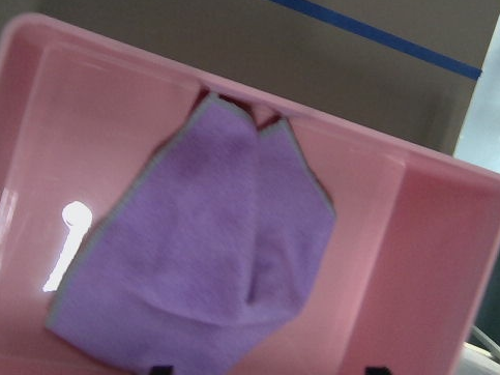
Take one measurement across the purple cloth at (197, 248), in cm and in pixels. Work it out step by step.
Actual size ≈ 16.7 cm
Endpoints: (126, 192), (289, 321)
Apparent size = √((289 − 126)² + (321 − 192)²) = 208 px
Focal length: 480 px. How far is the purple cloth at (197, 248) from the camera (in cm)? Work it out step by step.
Depth = focal length × actual size / apparent size = 480 × 16.7 / 208 = 38.5 cm
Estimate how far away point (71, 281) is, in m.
0.340
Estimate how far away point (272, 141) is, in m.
0.364
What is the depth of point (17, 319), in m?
0.334
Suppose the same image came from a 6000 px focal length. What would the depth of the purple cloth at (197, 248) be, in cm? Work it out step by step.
Depth = focal length × actual size / apparent size = 6000 × 16.7 / 208 = 481.7 cm
